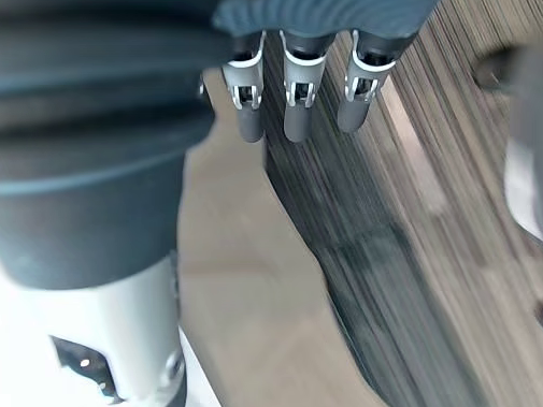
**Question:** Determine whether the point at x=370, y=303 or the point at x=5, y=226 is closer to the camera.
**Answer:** The point at x=5, y=226

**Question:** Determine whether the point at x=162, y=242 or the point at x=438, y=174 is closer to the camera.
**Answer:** The point at x=162, y=242

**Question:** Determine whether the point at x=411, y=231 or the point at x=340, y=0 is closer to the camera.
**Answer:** The point at x=340, y=0

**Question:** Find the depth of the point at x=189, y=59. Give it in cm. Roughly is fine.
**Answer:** 6cm

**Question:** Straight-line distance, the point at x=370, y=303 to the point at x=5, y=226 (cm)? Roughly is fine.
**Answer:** 89cm

